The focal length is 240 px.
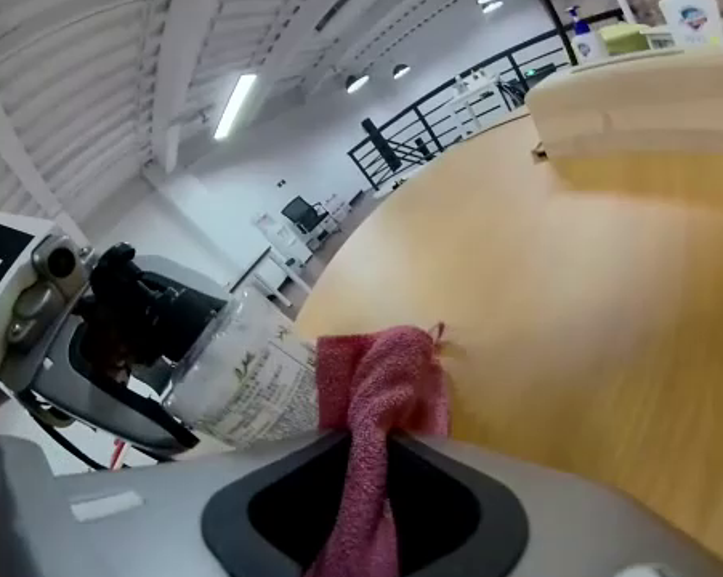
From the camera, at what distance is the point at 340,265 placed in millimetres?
445

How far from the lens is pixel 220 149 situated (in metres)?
3.62

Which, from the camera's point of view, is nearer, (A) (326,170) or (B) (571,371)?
(B) (571,371)

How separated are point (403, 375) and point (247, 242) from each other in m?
4.16

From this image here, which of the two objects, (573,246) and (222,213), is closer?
(573,246)

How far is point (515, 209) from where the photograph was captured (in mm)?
212

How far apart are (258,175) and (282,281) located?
1.96 metres

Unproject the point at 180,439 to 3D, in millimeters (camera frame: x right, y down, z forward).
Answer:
(-81, 64, 81)

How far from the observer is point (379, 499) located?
0.08 metres

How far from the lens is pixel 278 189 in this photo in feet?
13.58

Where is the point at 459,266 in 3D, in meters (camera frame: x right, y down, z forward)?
(0.089, -0.021, 0.210)

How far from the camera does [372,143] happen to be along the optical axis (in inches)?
148.39

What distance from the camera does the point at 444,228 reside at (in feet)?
0.92

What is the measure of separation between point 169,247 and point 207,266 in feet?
2.13

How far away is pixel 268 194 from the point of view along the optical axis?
4033 millimetres

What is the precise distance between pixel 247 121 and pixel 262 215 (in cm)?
199.7

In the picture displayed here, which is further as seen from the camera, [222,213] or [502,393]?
[222,213]

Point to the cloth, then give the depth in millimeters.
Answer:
(374, 391), 103 millimeters
